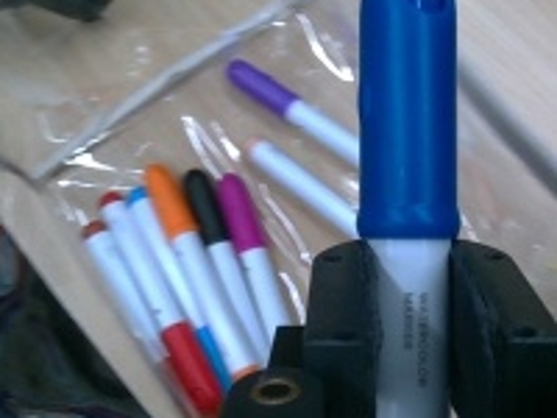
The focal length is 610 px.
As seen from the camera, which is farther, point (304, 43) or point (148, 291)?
point (304, 43)

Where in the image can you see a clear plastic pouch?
(115, 110)

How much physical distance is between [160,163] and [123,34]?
93 millimetres

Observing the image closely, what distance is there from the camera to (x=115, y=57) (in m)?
0.392

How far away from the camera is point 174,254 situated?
1.113ft

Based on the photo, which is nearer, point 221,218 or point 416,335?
point 416,335

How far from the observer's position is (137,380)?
0.339m

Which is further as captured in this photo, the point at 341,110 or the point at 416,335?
the point at 341,110

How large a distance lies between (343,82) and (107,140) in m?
0.145

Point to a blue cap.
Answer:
(405,96)

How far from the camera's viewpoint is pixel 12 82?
396mm

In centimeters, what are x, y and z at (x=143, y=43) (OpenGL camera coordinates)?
(-8.1, 10.1, -39.2)

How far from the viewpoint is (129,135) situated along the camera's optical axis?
377mm

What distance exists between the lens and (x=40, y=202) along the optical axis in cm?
37.3

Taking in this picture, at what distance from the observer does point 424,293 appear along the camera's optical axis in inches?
3.77

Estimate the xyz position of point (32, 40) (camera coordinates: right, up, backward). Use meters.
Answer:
(-0.149, 0.103, -0.402)

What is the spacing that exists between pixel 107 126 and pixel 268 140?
9.6 cm

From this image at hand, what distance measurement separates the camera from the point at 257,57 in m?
0.380
